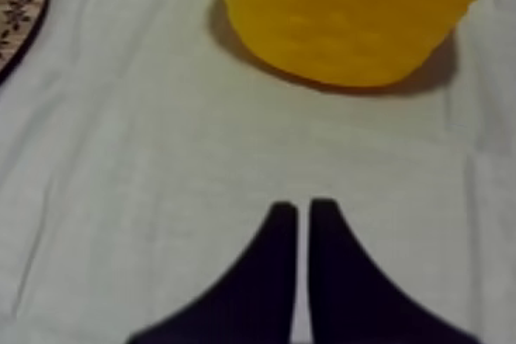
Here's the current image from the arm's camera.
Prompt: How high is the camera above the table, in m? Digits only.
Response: 0.260

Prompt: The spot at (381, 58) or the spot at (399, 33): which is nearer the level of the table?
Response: spot at (381, 58)

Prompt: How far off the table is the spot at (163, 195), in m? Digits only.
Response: 0.000

